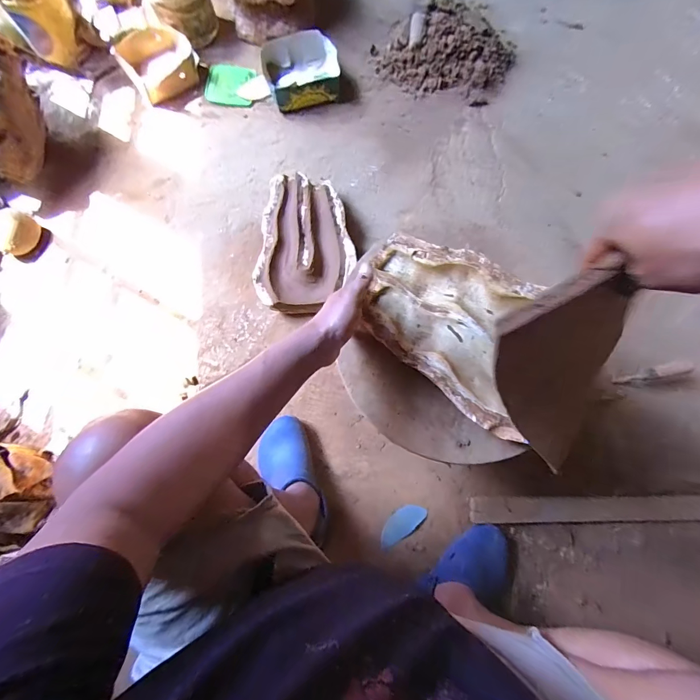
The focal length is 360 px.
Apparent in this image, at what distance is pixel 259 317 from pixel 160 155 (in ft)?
1.74

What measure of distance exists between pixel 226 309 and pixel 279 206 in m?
0.28

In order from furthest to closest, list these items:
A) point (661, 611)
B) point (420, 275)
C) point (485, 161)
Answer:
point (485, 161) > point (661, 611) > point (420, 275)

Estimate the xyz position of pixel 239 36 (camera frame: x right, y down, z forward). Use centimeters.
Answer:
(-32.4, -91.8, 104.7)

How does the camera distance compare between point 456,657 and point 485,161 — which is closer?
point 456,657

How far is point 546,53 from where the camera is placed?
3.461 feet

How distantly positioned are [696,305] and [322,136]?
1027mm

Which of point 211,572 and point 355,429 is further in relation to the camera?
point 355,429

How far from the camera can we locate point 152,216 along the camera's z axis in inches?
35.74

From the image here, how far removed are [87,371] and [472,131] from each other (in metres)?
1.17

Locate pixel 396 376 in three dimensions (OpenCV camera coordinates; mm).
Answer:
(70, 40, 548)

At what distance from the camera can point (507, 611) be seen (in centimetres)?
71.2

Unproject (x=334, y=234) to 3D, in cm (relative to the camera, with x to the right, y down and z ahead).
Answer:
(-3.7, -27.6, 85.6)

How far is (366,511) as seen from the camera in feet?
2.53

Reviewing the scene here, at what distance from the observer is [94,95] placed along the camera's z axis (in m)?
1.01

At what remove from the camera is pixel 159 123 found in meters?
0.98

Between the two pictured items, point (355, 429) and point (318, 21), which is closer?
point (355, 429)

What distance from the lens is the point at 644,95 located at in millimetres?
1005

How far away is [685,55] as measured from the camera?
1026 mm

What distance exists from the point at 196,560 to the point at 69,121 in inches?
47.08

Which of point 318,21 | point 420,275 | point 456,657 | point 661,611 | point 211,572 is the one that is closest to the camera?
point 456,657

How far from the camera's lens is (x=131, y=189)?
0.93 m

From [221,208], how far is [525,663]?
1.03 m
